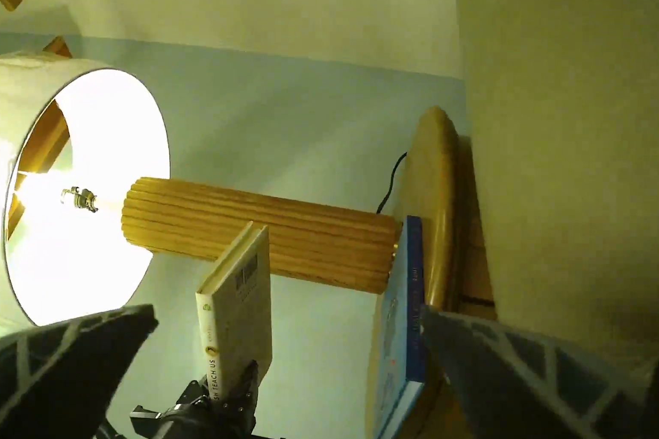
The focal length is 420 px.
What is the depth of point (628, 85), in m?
0.118
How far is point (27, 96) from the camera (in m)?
0.525
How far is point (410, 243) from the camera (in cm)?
43.1
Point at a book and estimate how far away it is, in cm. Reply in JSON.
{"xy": [404, 366], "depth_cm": 32.5}
